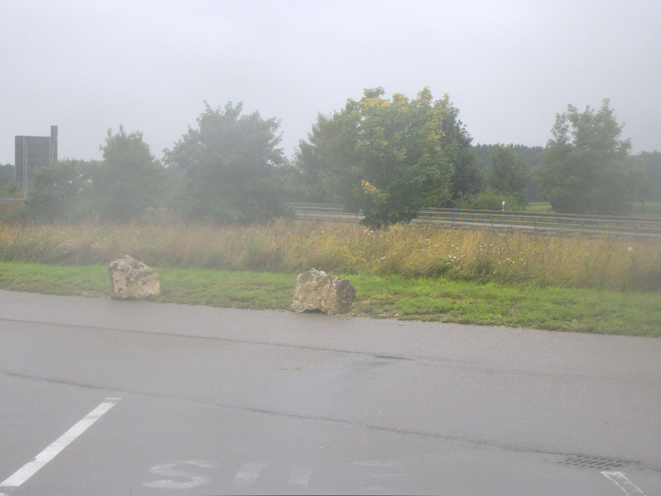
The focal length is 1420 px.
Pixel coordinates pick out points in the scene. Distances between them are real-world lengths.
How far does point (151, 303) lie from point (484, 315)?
19.8 feet

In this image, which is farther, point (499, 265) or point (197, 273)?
point (197, 273)

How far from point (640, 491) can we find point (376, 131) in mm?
47378

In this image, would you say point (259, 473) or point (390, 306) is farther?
point (390, 306)

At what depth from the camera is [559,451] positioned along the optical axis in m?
9.52

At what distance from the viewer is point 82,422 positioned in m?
10.9

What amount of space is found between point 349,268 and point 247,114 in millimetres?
54731

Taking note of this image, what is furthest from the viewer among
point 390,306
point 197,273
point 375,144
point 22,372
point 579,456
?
point 375,144

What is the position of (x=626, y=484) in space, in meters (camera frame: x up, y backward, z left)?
(-1.39, -8.38, -1.75)

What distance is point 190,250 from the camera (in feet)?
87.3

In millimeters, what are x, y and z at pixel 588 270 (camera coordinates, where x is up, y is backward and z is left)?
(-355, -22050, -4002)

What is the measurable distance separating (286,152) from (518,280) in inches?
2202

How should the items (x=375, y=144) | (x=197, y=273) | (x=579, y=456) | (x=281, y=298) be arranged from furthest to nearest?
(x=375, y=144)
(x=197, y=273)
(x=281, y=298)
(x=579, y=456)

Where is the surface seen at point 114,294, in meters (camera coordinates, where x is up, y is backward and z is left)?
(-0.78, -23.65, 3.62)

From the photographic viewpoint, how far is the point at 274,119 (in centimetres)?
7656

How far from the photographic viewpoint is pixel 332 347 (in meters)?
15.7

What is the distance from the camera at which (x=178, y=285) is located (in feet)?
79.0

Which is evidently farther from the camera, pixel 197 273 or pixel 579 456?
pixel 197 273

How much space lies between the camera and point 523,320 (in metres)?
17.8

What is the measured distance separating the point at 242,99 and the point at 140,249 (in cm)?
5037

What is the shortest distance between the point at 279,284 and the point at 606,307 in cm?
628

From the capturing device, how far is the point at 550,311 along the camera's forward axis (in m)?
18.5

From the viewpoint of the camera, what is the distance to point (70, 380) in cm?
1346
